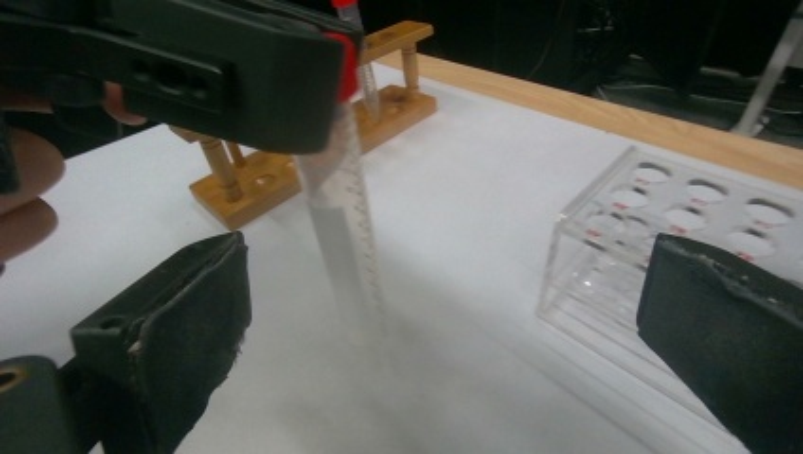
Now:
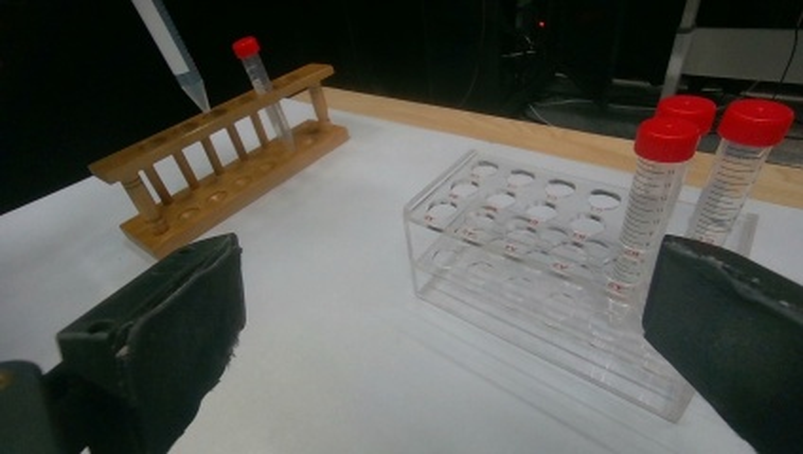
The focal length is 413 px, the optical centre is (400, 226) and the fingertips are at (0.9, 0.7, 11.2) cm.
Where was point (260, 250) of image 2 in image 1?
[343, 231]
